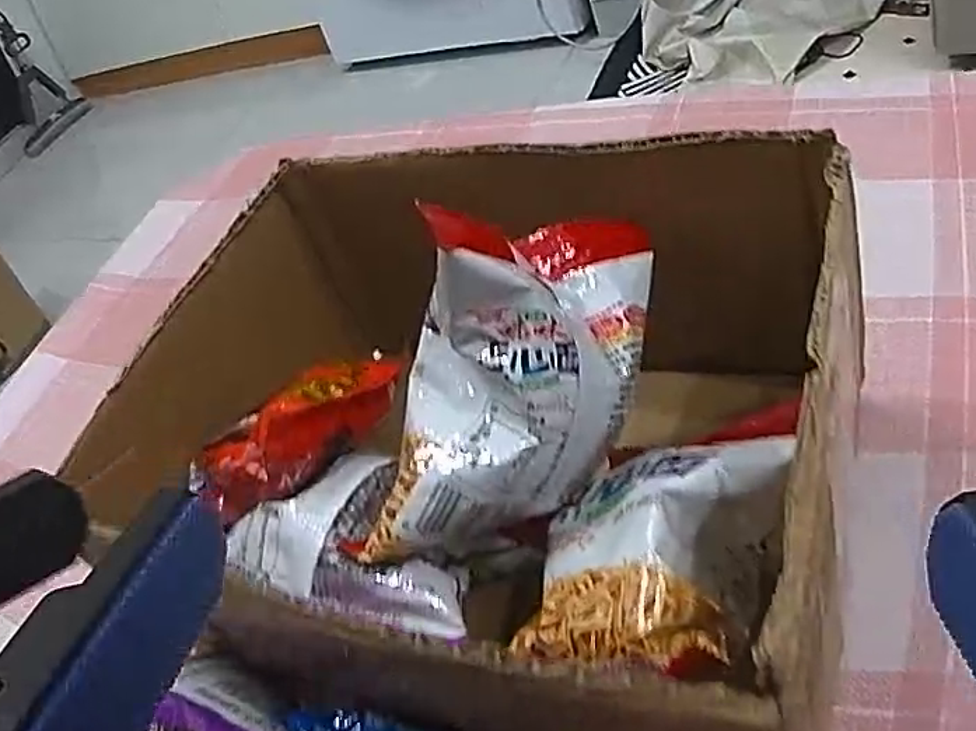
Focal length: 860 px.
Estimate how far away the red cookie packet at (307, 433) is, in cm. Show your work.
Real size ≈ 2.7 cm
Endpoints: (277, 392), (330, 463)
Size in the image = sqrt((330 - 277)^2 + (463 - 392)^2) = 89 px
Depth = focal length * real size / size in the image = 860 * 2.7 / 89 = 26.1 cm
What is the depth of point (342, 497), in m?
0.231
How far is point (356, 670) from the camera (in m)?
0.172
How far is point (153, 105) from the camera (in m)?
2.408
